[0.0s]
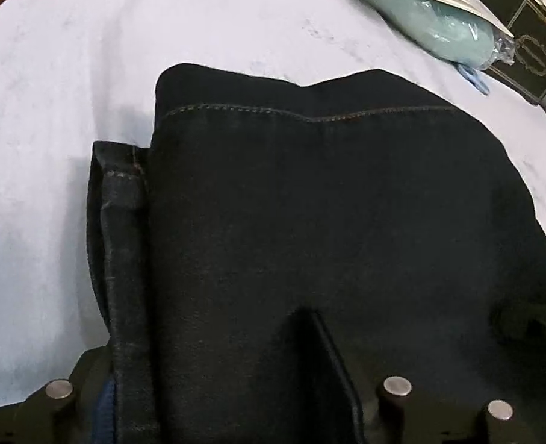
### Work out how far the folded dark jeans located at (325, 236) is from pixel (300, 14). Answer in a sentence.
In the real scene, the folded dark jeans located at (325, 236) and pixel (300, 14) are separated by 0.236 m, point to point.

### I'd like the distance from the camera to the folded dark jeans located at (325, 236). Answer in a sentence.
The distance between the camera and the folded dark jeans located at (325, 236) comes out to 0.146 m.

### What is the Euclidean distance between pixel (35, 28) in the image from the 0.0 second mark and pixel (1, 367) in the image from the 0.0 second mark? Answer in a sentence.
The direct distance between pixel (35, 28) in the image from the 0.0 second mark and pixel (1, 367) in the image from the 0.0 second mark works out to 0.184 m.

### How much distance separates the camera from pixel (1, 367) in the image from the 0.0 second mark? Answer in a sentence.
In camera coordinates, pixel (1, 367) in the image from the 0.0 second mark has a depth of 0.079 m.

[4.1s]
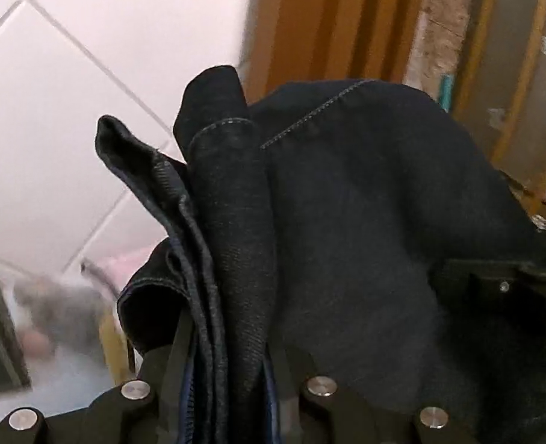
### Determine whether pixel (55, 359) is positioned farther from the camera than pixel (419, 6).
No

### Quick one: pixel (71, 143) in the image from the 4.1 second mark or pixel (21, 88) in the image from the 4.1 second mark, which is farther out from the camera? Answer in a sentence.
For pixel (21, 88) in the image from the 4.1 second mark versus pixel (71, 143) in the image from the 4.1 second mark, the deeper object is pixel (71, 143) in the image from the 4.1 second mark.

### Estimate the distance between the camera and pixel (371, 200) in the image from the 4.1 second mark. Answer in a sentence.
From the lens, pixel (371, 200) in the image from the 4.1 second mark is about 0.163 m away.

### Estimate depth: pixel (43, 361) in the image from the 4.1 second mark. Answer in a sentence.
Measured from the camera, pixel (43, 361) in the image from the 4.1 second mark is 0.392 m away.

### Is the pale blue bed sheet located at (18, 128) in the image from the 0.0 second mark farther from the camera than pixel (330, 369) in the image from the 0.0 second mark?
Yes

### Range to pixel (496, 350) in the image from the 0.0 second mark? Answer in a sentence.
The distance between the camera and pixel (496, 350) in the image from the 0.0 second mark comes out to 0.165 m.

